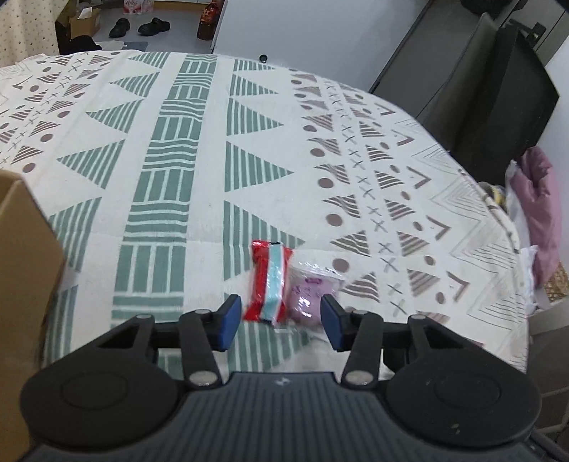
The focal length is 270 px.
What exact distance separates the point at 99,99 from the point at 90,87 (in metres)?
0.045

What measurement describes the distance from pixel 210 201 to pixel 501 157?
2.138 ft

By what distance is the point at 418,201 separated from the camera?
1.069 ft

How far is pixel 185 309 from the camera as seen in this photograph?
17.2 centimetres

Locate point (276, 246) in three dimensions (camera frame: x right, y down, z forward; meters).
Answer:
(-0.007, 0.012, 0.214)

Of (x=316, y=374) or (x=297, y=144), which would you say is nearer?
(x=316, y=374)

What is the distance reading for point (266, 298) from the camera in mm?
185

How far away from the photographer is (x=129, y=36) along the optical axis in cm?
114.8

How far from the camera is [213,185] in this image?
0.235 m

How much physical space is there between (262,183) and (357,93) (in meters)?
0.322

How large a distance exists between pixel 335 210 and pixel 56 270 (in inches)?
9.87

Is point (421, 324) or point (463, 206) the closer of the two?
point (421, 324)

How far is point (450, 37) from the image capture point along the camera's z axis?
774mm

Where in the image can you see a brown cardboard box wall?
[24,255]

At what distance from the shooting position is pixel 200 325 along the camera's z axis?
0.284 feet

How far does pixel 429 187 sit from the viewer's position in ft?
1.137

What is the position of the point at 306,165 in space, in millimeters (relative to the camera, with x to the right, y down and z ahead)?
(24, -73, 288)

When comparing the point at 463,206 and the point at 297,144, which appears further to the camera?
the point at 463,206
